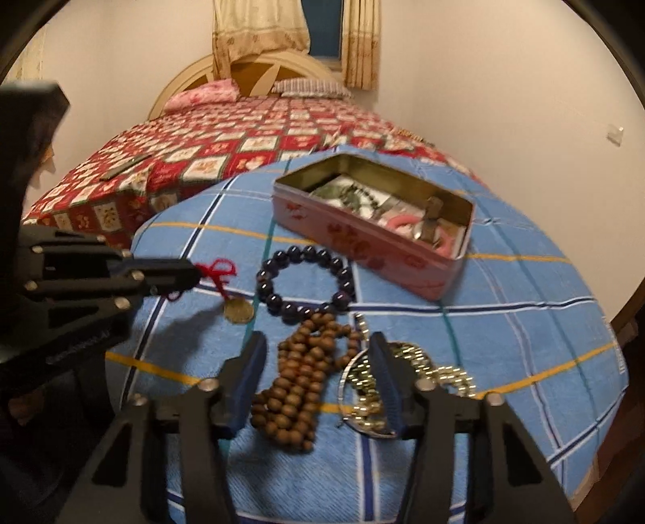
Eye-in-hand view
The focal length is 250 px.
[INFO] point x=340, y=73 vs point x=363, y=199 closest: point x=363, y=199
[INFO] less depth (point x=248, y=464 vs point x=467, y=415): point x=467, y=415
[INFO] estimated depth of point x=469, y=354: 15 centimetres
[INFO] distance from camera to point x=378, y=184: 32 centimetres
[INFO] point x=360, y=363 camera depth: 14 centimetres
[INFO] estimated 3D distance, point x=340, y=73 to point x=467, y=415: 244 centimetres
